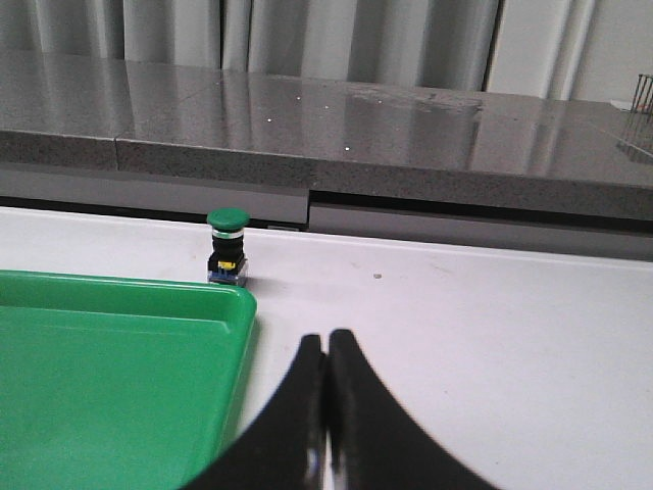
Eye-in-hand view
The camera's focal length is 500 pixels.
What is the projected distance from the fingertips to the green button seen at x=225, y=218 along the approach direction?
34.3cm
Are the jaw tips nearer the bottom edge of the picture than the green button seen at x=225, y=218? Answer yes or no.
Yes
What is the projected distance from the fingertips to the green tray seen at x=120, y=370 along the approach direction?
22.7cm
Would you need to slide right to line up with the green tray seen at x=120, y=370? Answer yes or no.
No
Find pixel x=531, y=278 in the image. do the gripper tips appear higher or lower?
Lower
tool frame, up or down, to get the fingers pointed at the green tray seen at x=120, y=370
Down
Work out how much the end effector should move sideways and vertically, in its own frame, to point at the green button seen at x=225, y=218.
9.3cm left, 7.9cm down
